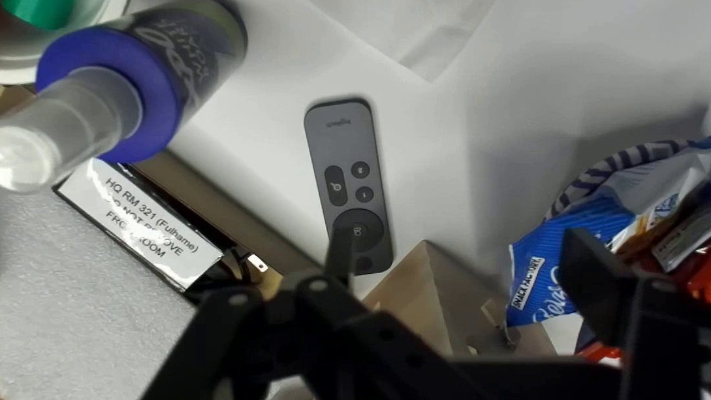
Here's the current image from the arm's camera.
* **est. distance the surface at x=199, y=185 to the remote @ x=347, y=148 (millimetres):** 105
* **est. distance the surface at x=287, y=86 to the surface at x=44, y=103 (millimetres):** 184
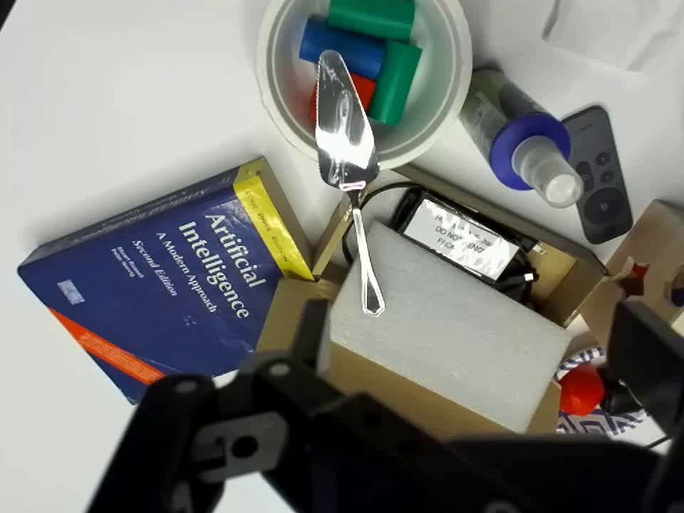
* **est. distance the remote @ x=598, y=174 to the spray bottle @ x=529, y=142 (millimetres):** 204
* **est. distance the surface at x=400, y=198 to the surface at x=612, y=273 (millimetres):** 238
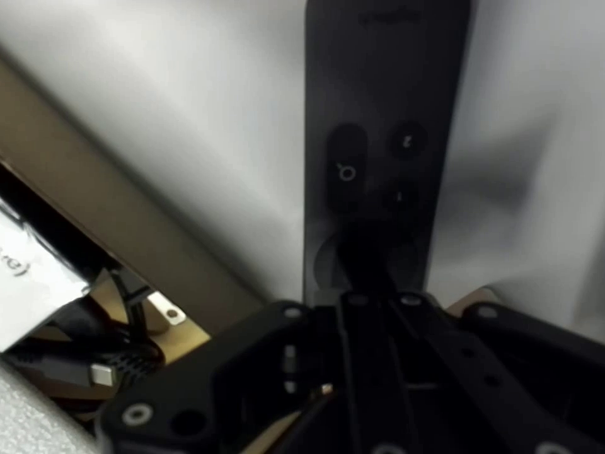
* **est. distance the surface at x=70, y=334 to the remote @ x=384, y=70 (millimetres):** 132
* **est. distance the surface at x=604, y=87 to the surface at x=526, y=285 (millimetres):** 79
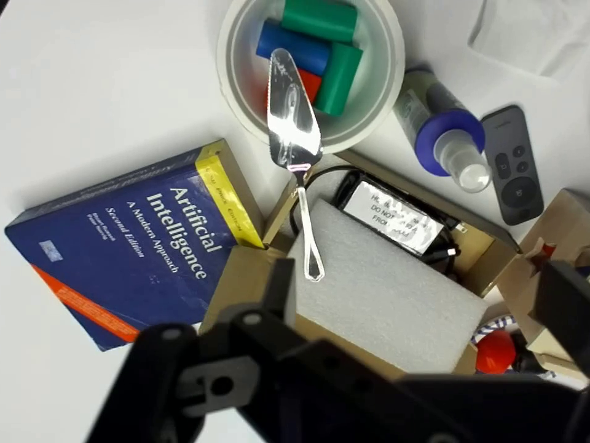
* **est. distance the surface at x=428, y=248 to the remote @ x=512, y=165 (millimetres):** 126
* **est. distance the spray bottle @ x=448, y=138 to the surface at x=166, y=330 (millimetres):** 254
